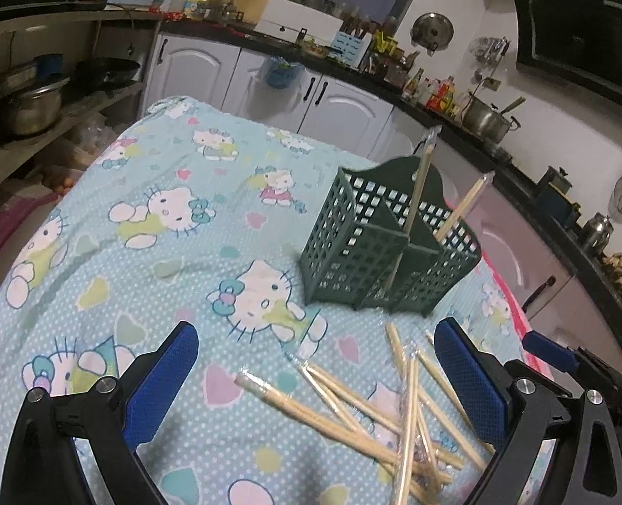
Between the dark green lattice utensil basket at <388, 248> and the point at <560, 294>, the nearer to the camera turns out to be the dark green lattice utensil basket at <388, 248>.
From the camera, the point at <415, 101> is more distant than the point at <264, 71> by 501 millimeters.
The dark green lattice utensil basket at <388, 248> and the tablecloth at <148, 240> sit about 240 millimeters from each other.
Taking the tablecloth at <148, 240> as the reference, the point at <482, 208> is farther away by 486 millimeters.
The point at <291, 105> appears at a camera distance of 1297 millimeters.
